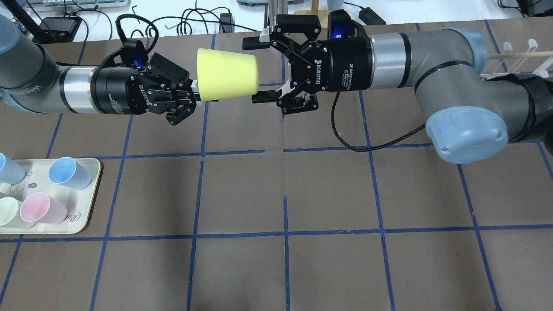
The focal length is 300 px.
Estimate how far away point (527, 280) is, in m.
0.715
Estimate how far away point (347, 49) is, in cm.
40.0
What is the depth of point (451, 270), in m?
0.729
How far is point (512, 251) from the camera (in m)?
0.742
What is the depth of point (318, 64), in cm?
42.1
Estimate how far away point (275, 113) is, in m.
0.939
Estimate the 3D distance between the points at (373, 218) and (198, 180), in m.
0.493
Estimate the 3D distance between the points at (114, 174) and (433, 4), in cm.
131.5
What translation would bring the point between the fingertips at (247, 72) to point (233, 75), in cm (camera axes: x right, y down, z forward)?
-1.9, 0.9, -1.4
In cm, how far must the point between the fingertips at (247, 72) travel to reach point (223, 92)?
4.6
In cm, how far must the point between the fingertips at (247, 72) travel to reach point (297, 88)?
7.7
